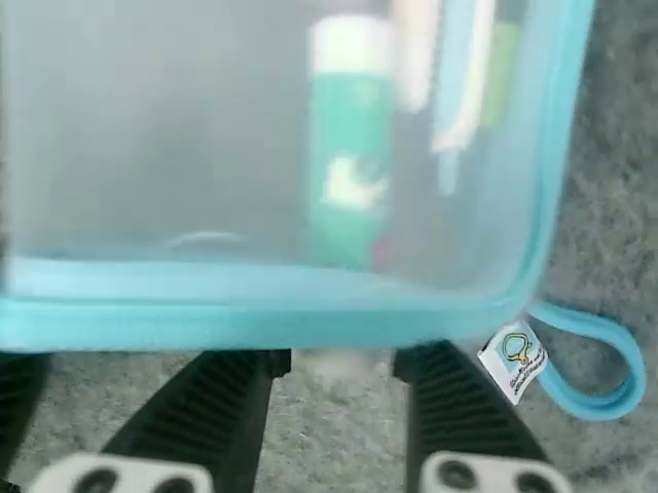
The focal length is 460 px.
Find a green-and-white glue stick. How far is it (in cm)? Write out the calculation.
Location: (353, 87)
Edge pixels: (310, 141), (390, 142)
Span in pixels = √((390 − 310)² + (142 − 141)²) = 80 px
Real span ≈ 2.6 cm
Depth = focal length × real span ÷ span in pixels = 460 × 2.6 ÷ 80 = 14.9 cm
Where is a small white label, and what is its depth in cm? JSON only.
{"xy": [515, 356], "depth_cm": 20.4}
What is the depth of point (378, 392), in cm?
21.2
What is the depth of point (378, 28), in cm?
14.1
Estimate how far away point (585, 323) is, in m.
0.197
